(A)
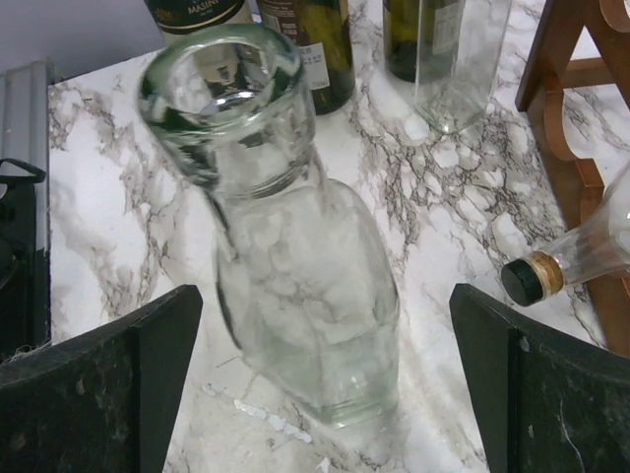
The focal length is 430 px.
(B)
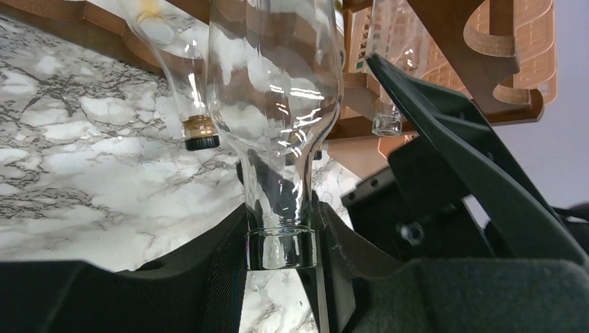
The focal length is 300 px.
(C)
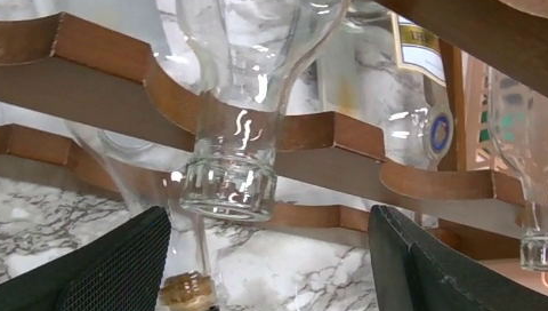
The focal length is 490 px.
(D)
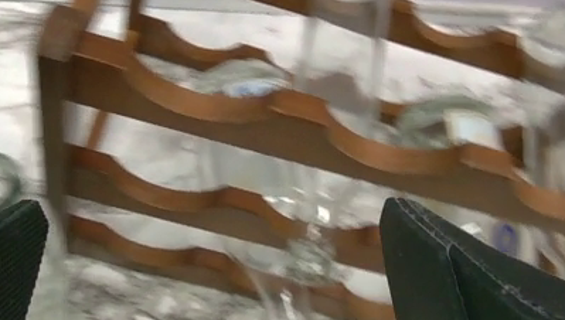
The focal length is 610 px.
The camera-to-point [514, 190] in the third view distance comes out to 233 millimetres.
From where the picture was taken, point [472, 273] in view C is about 91 millimetres away.
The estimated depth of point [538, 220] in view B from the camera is 125 millimetres.
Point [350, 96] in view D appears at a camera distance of 412 millimetres.
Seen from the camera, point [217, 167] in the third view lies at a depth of 153 millimetres.
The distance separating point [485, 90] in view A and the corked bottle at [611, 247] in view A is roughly 173 millimetres.
